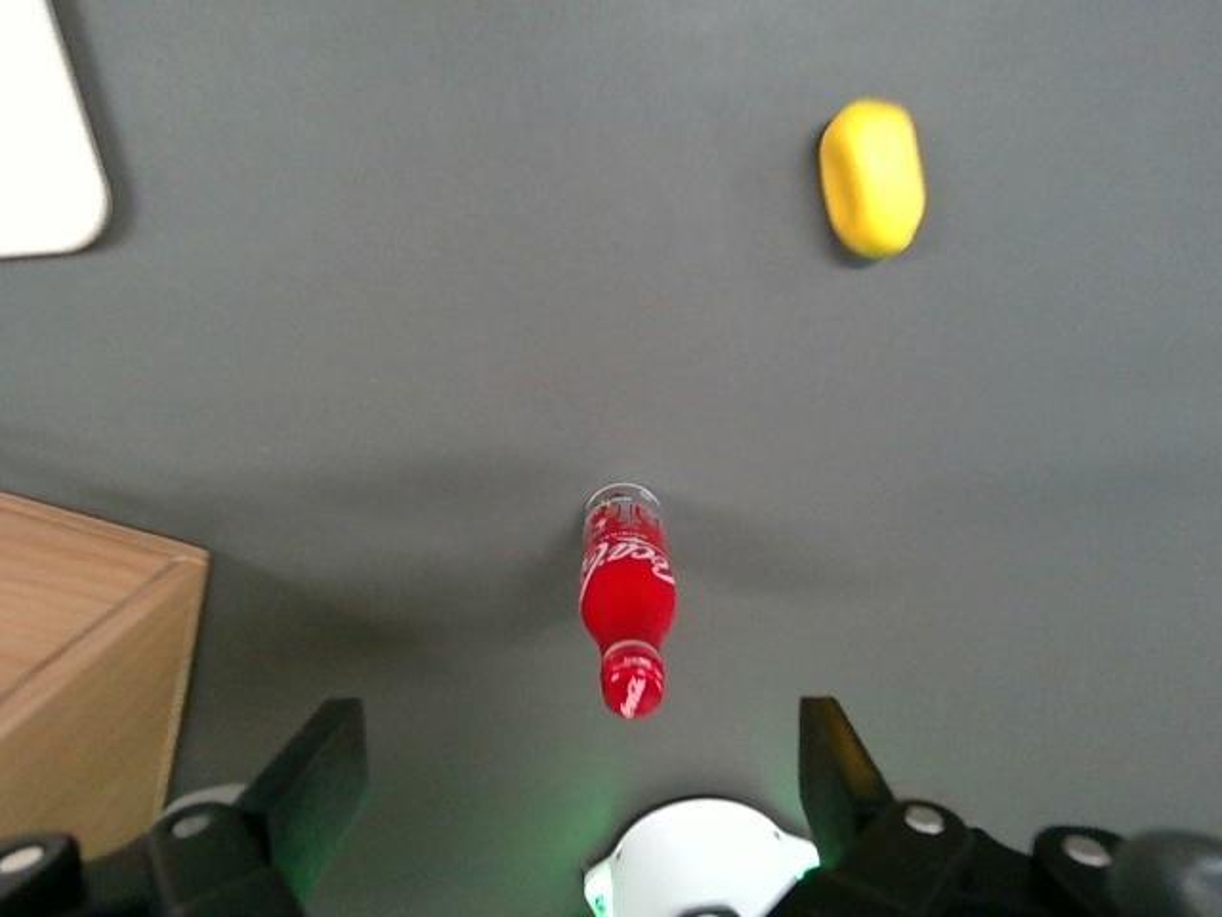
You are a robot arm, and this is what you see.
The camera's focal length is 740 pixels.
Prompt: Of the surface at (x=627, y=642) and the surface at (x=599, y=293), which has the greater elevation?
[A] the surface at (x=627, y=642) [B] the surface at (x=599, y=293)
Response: A

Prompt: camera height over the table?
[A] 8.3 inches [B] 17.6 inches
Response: B

